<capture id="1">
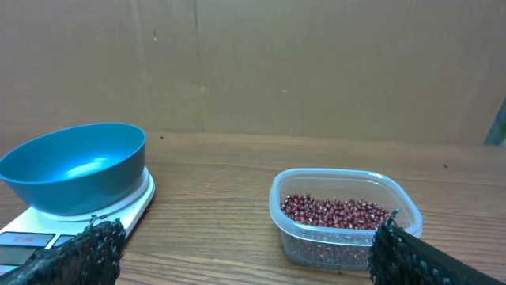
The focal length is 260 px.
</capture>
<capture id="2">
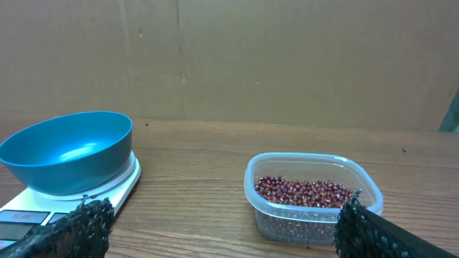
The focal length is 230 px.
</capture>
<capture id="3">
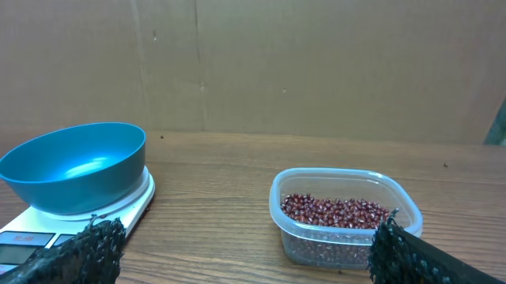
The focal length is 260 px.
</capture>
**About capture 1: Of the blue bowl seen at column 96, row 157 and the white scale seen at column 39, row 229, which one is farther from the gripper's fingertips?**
The blue bowl

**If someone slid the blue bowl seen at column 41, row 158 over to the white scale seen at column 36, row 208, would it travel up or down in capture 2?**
Down

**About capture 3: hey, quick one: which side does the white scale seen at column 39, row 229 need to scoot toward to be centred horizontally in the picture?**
Right

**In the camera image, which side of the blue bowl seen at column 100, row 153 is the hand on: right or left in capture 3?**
Right

